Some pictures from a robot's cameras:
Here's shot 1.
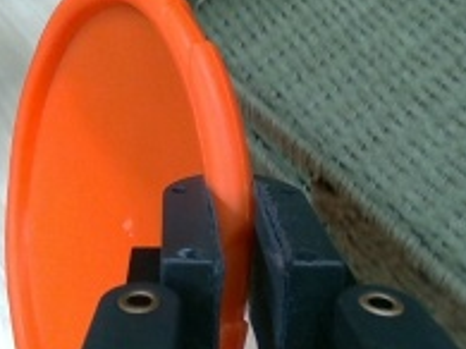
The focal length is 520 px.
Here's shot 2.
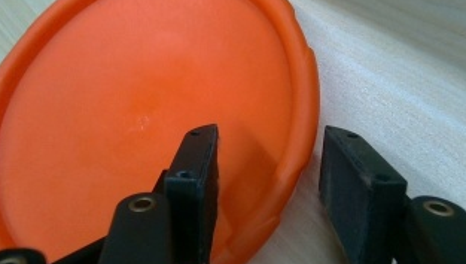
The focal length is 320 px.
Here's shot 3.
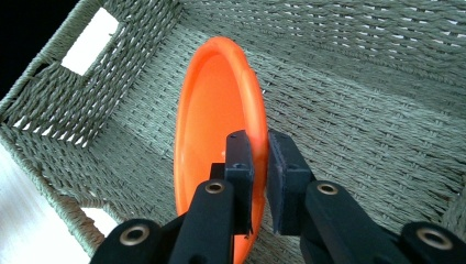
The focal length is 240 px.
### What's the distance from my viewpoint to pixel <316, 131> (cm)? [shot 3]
24

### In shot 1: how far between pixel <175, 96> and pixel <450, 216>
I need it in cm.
22

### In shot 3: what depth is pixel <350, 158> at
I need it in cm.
22

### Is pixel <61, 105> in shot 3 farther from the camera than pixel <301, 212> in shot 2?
Yes.

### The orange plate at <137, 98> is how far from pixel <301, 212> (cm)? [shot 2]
9

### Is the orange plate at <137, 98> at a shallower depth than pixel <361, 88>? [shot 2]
No.

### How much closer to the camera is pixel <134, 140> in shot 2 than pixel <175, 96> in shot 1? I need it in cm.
3

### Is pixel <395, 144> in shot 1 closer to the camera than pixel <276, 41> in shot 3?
No.

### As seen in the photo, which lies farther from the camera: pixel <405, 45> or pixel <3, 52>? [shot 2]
pixel <3, 52>

